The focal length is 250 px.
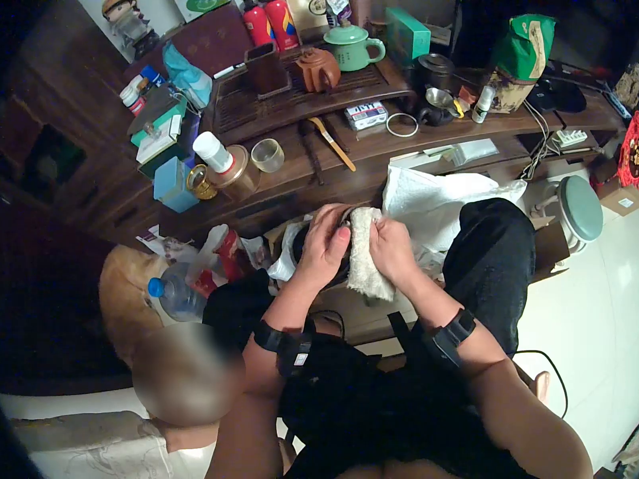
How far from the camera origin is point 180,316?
0.698 metres

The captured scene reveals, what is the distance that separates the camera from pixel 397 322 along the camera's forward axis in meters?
0.506

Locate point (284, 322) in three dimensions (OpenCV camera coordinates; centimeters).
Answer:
(-5.1, 11.5, 33.1)

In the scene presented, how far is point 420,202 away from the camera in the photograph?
0.586 meters

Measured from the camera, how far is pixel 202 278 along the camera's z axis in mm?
573

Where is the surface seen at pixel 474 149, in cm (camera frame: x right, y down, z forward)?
(47.7, -28.7, 61.8)

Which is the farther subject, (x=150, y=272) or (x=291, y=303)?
(x=150, y=272)

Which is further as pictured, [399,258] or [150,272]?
[150,272]

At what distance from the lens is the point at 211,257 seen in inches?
24.77

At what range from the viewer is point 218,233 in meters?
0.616

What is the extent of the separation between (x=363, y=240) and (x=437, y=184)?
0.355 metres

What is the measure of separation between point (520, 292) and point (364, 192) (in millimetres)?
467

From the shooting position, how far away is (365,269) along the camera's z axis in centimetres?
33.5

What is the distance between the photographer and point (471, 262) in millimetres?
372

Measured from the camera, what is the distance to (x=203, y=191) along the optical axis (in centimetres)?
49.6

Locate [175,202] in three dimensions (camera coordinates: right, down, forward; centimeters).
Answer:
(-34.0, -8.8, 50.4)

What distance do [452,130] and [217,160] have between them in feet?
1.651

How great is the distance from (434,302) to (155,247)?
882 mm

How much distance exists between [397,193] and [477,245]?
0.902 feet

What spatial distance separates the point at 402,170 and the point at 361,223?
30.3cm
